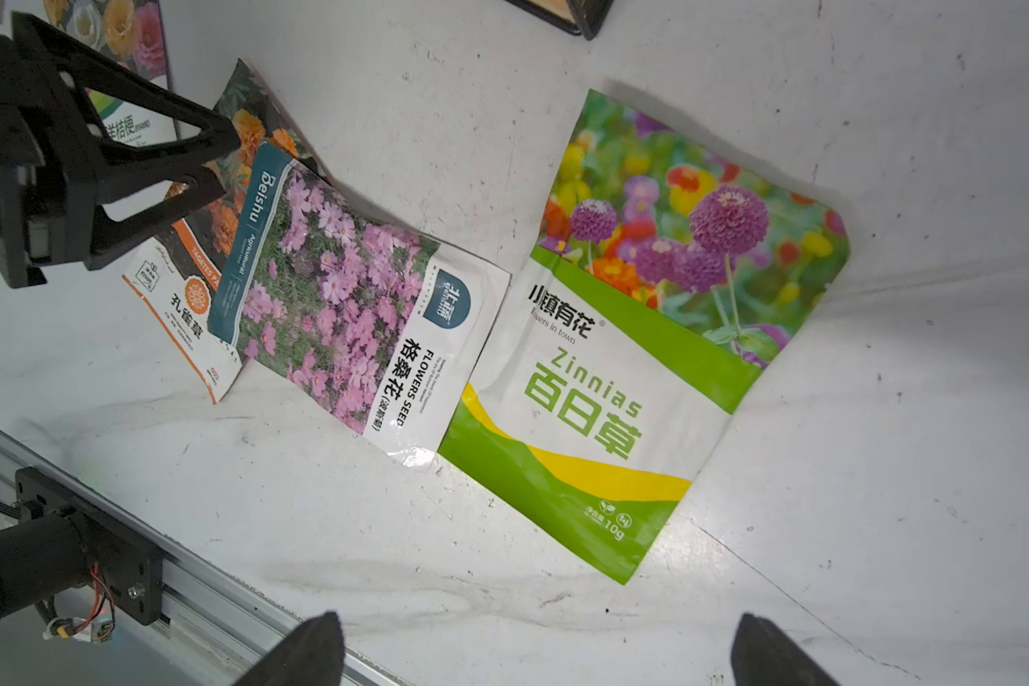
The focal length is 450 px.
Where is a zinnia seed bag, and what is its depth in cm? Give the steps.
Pixel: (677, 272)
Opposite edges: (541, 526), (725, 161)
Size in the image = √((725 - 541)² + (526 - 161)²) = 409 px
Physical size ≈ 17.6 cm
Distance from the camera = focal length × physical size / size in the image = 450 × 17.6 / 409 = 19.4 cm
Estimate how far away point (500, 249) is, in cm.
22.8
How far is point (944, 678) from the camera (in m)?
0.185
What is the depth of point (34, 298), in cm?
38.9
